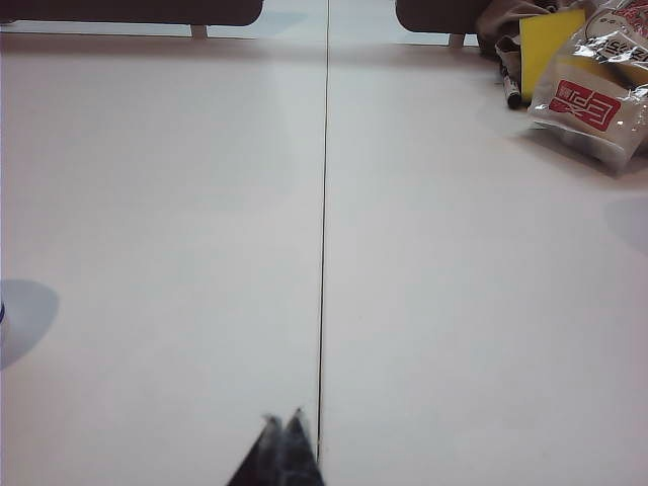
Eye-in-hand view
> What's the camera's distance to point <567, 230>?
34.7 centimeters
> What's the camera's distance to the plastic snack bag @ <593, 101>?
41.6 centimeters
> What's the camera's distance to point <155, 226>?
33.6 centimeters
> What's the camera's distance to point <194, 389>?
22.9 centimeters
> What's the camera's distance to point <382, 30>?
79.3 centimeters
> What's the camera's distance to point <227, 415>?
21.9 centimeters
